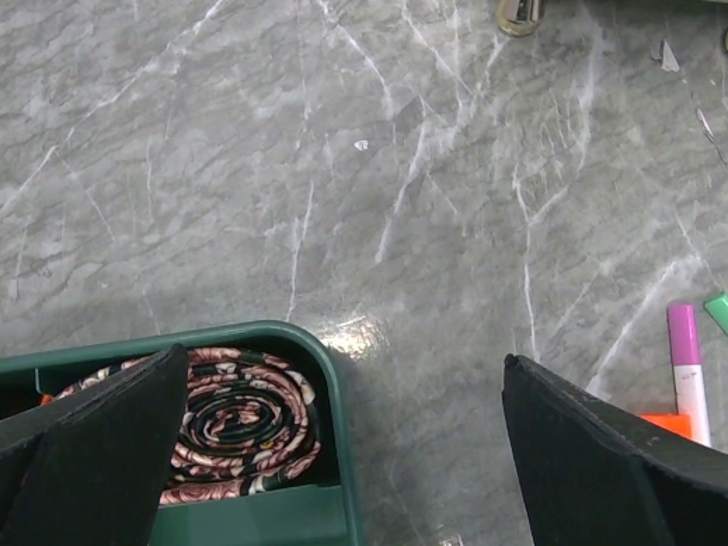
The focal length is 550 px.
From the viewpoint of this photo, the spot at 686,84 is 30.4 centimetres away.
The range from the camera to the spot at 446,153 is 30.4 centimetres.
The camera is separated from the spot at 650,131 by 30.0 centimetres.
The spot at 519,244 sits 29.2 centimetres from the camera.
Along the camera's viewing axis, the spot at 364,309 is 29.0 centimetres out.
